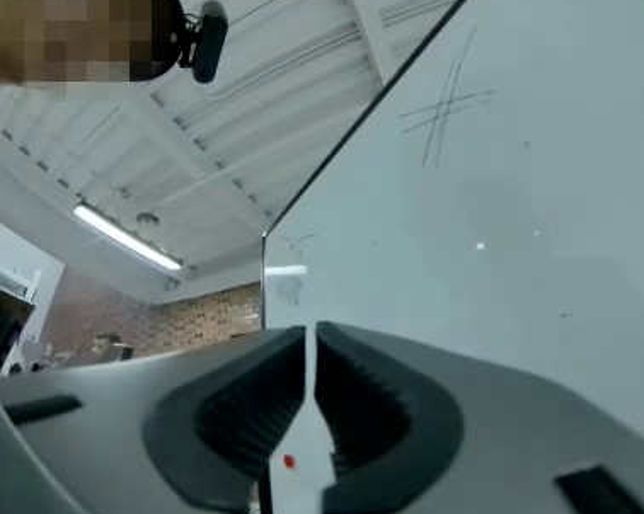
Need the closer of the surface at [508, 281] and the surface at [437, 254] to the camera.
surface at [508, 281]
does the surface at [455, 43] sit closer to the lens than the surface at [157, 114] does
Yes
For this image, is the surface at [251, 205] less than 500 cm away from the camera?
Yes
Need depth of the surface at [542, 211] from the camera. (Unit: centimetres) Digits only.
20
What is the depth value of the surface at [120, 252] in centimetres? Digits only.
273
